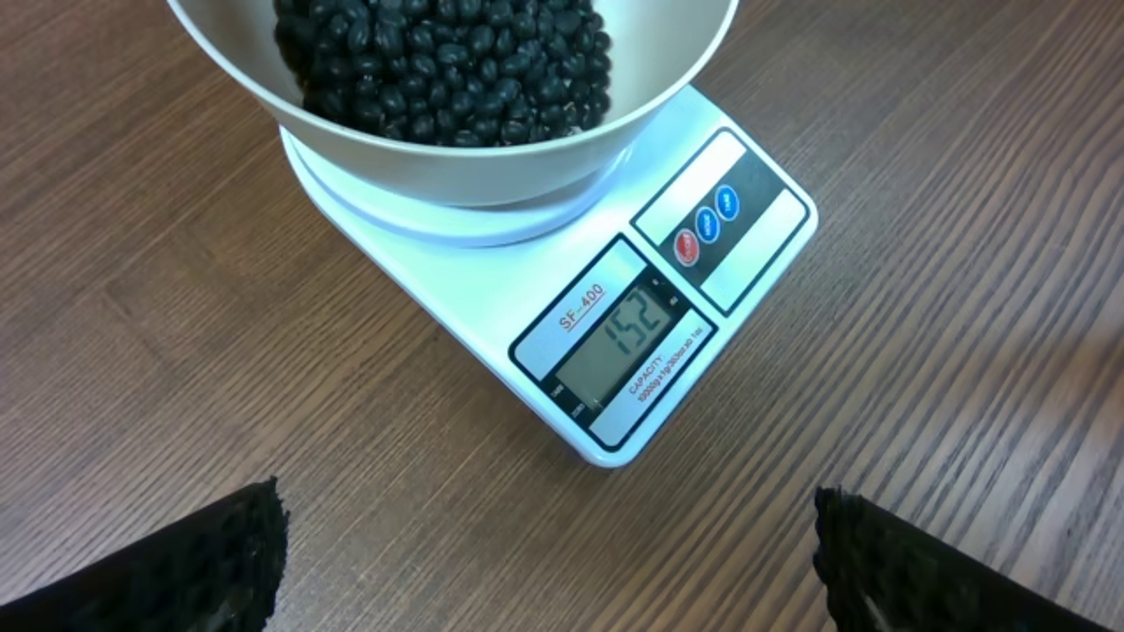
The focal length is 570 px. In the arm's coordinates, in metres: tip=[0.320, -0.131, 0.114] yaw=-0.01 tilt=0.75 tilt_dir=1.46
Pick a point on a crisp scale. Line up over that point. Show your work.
Crisp scale: at (599, 283)
Spot straight below the gripper: (527, 499)
Offset right in the picture ~ 0.025 m
Offset up in the picture ~ 0.081 m
Picture right, in the arm's axes = (cos(yaw), sin(yaw)) = (cos(-0.01), sin(-0.01)) = (1.000, -0.010)
Picture up, in the arm's axes = (-sin(yaw), cos(yaw)) = (0.010, 1.000)
Move = offset right * picture right + offset up * picture up = 0.025 * (1.000, -0.010) + 0.081 * (0.010, 1.000) = (0.026, 0.081) m
Goal = tip + move = (0.320, -0.131) + (0.026, 0.081) = (0.346, -0.050) m
Distance to move = sqrt(0.026**2 + 0.081**2) = 0.085 m
Lined up before moving (within 0.02 m)? 0.085 >= 0.02, so no
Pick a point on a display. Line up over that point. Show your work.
Display: at (622, 339)
Spot straight below the gripper: (527, 499)
Offset right in the picture ~ 0.034 m
Offset up in the picture ~ 0.060 m
Picture right, in the arm's axes = (cos(yaw), sin(yaw)) = (cos(-0.01), sin(-0.01)) = (1.000, -0.010)
Picture up, in the arm's axes = (-sin(yaw), cos(yaw)) = (0.010, 1.000)
Move = offset right * picture right + offset up * picture up = 0.034 * (1.000, -0.010) + 0.060 * (0.010, 1.000) = (0.035, 0.060) m
Goal = tip + move = (0.320, -0.131) + (0.035, 0.060) = (0.355, -0.071) m
Distance to move = sqrt(0.035**2 + 0.060**2) = 0.069 m
Lined up before moving (within 0.02 m)? 0.069 >= 0.02, so no
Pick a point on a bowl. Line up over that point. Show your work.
Bowl: at (664, 32)
Spot straight below the gripper: (527, 499)
Offset right in the picture ~ 0.042 m
Offset up in the picture ~ 0.163 m
Picture right, in the arm's axes = (cos(yaw), sin(yaw)) = (cos(-0.01), sin(-0.01)) = (1.000, -0.010)
Picture up, in the arm's axes = (-sin(yaw), cos(yaw)) = (0.010, 1.000)
Move = offset right * picture right + offset up * picture up = 0.042 * (1.000, -0.010) + 0.163 * (0.010, 1.000) = (0.044, 0.163) m
Goal = tip + move = (0.320, -0.131) + (0.044, 0.163) = (0.364, 0.032) m
Distance to move = sqrt(0.044**2 + 0.163**2) = 0.169 m
Lined up before moving (within 0.02 m)? 0.169 >= 0.02, so no
